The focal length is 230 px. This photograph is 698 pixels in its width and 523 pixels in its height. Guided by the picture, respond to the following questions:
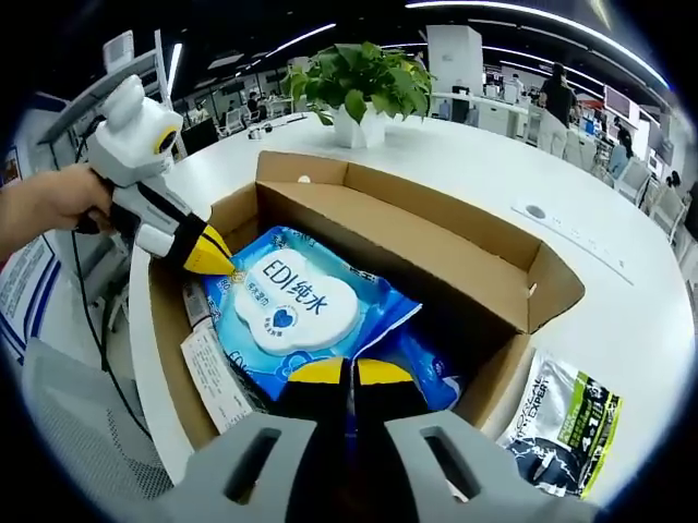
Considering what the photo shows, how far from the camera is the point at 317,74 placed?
408 mm

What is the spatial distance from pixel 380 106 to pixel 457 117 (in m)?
4.290

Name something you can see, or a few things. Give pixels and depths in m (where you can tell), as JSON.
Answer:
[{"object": "pack", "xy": [295, 306], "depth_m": 0.154}, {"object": "box", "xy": [436, 256]}]

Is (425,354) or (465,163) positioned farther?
(465,163)

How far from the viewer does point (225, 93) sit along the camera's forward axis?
4.263m

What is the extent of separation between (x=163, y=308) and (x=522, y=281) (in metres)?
0.307

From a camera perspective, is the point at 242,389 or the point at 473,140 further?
the point at 473,140

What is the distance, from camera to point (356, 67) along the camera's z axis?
36.9 centimetres

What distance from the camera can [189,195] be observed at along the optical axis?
1.718ft

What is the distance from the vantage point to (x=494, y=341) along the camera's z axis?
0.328 feet

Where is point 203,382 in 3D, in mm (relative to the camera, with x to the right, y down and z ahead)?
(-91, 78, 106)

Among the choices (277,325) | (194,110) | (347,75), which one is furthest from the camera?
(194,110)

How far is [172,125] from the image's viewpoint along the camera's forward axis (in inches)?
4.68

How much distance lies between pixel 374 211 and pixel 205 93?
22.580 ft

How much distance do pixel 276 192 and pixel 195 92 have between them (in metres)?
6.850

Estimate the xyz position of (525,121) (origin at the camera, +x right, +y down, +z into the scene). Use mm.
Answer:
(2205, -1720, 1872)

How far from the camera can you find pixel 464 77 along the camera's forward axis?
11.024ft

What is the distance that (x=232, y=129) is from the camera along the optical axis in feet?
13.300
